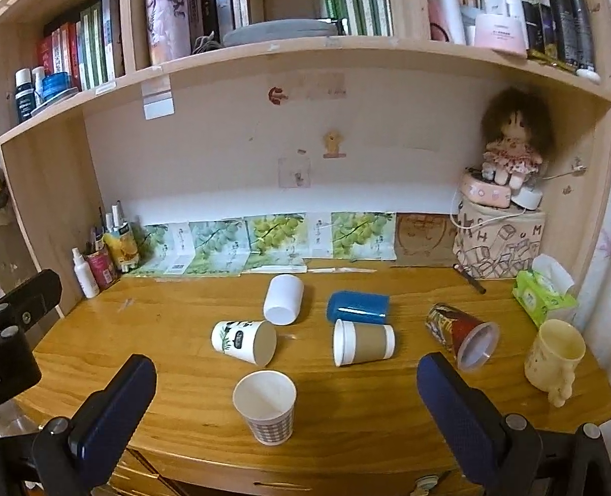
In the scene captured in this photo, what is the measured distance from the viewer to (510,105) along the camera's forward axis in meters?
0.517

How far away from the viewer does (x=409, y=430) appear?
33.8 centimetres

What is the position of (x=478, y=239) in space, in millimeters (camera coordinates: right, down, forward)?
(365, -22, 592)

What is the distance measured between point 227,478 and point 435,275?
1.869ft

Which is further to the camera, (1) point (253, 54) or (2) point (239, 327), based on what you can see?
(2) point (239, 327)

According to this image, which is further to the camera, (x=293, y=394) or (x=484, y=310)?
(x=484, y=310)

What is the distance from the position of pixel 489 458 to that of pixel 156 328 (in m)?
0.602

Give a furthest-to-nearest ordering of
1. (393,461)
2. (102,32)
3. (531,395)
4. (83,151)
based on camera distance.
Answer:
(83,151) > (102,32) > (531,395) > (393,461)

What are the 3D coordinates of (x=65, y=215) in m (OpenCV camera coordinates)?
(-0.577, -0.089, 0.595)

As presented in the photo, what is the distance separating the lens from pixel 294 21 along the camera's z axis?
13.36 inches

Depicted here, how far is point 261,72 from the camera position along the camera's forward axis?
58.9cm

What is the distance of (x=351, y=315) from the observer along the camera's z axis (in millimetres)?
499

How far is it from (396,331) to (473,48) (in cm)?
45.2

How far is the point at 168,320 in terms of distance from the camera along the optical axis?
0.567 meters

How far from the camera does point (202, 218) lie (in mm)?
756

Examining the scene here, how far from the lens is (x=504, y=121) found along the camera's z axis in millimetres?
530

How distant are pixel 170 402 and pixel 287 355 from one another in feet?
0.655

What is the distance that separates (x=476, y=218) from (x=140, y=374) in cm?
65.5

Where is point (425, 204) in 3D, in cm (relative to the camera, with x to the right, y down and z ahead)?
(28.5, -10.4, 70.1)

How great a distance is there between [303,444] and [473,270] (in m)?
0.511

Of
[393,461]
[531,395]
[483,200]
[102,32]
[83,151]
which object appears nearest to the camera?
[393,461]

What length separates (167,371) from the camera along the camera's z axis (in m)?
0.447

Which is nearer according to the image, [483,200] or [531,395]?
[531,395]
